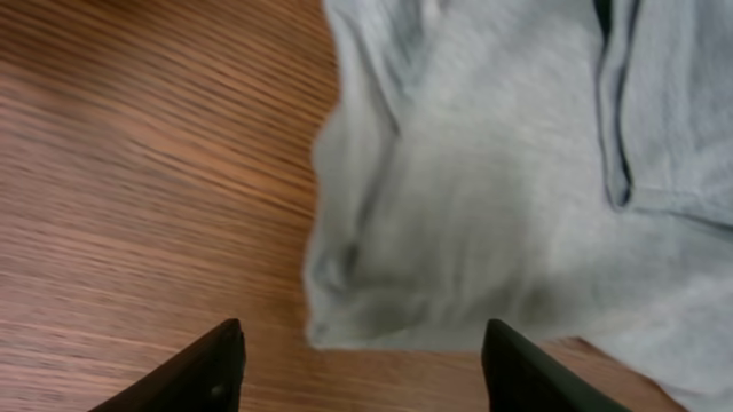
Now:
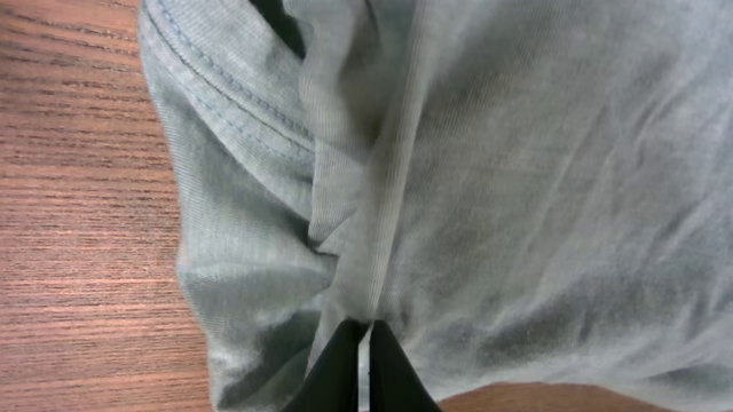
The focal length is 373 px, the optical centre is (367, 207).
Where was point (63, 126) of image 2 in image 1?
[128, 212]
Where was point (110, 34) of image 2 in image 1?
[187, 163]
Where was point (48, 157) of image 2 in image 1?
[107, 230]
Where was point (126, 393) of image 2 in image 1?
out of view
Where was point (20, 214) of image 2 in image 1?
[62, 268]
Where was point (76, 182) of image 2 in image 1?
[117, 252]
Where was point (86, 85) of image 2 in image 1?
[157, 189]
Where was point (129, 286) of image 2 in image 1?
[118, 345]
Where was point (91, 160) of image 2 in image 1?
[136, 238]
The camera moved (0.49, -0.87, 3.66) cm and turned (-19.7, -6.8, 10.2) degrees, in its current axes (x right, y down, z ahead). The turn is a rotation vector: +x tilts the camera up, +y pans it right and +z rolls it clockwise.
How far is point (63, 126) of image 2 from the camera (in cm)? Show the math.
In image 1: (128, 212)
Lens distortion: small
Without the rotation = (128, 212) rotated by (19.7, 6.8, -10.2) degrees = (172, 122)
Parallax in x = 172 − 63 = 109 px
Pixels from centre = 172 − 367 = -195 px
Depth = (focal length × move right − pixels from centre × move ahead) ÷ parallax = (373 × 0.49 − (-195) × 3.66) ÷ 109 = (182.77 − (-713.7)) ÷ 109 = 896.47 ÷ 109 = 8.2 cm
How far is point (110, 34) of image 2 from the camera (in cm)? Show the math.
In image 1: (187, 163)
Lens distortion: small
Without the rotation = (187, 163) rotated by (19.7, 6.8, -10.2) degrees = (209, 60)
Parallax in x = 209 − 110 = 99 px
Pixels from centre = 209 − 367 = -158 px
Depth = (focal length × move right − pixels from centre × move ahead) ÷ parallax = (373 × 0.49 − (-158) × 3.66) ÷ 99 = (182.77 − (-578.28)) ÷ 99 = 761.05 ÷ 99 = 7.7 cm
